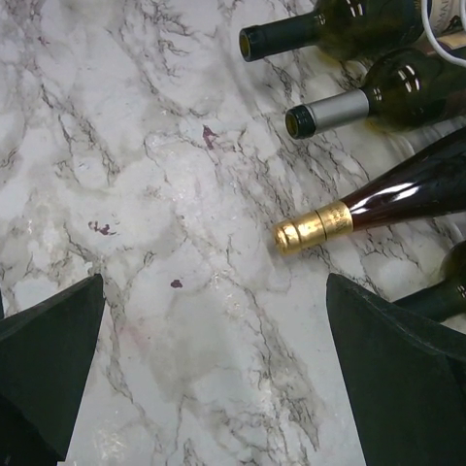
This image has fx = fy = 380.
Give me the signed offset of the olive-green wine bottle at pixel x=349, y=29 from the camera along each of the axes x right, y down, z forward, in millimetres. -> (113, -192, 351)
